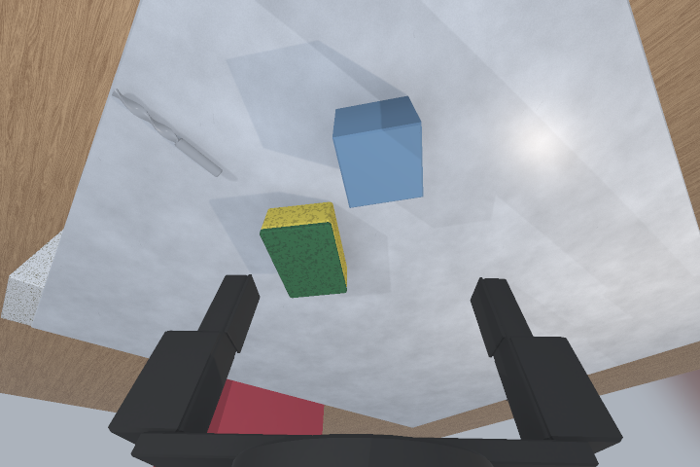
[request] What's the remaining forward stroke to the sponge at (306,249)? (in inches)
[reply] Approximately 4.6 inches
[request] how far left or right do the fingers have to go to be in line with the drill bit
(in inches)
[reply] Left: 6.6 inches
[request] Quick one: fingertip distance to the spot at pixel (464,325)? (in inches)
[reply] Approximately 15.6 inches
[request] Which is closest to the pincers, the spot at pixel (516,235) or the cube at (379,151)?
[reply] The cube at (379,151)
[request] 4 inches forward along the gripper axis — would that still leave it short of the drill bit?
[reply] Yes
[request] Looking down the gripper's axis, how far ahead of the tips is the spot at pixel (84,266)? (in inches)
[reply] Approximately 5.7 inches
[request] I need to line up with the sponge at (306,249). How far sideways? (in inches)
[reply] Left: 2.4 inches
